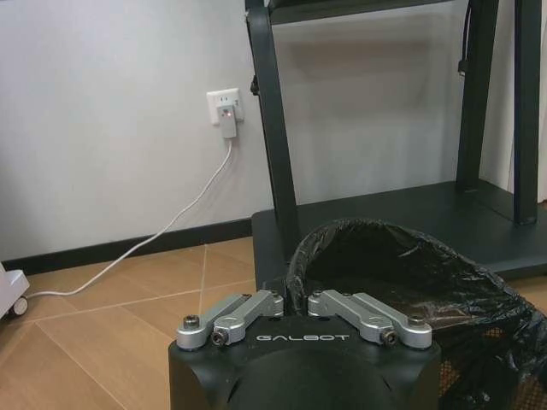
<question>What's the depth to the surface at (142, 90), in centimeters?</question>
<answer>84.5</answer>
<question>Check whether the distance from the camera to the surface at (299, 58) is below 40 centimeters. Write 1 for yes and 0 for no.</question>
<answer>0</answer>
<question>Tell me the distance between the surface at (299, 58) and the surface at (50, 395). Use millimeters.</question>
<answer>899</answer>
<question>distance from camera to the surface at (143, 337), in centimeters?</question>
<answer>69.7</answer>
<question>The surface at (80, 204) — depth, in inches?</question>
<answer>37.0</answer>
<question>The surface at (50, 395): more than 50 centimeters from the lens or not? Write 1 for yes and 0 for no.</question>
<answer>1</answer>
